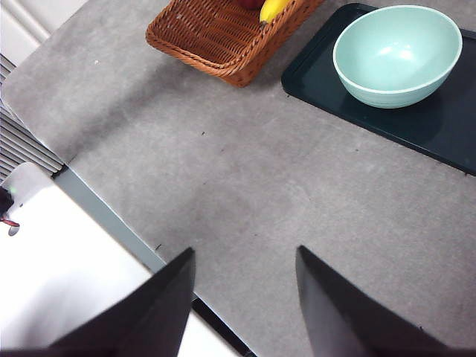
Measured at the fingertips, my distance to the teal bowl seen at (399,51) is 36.2 cm.
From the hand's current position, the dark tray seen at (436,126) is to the right.
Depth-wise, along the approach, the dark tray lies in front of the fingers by 23.6 cm.
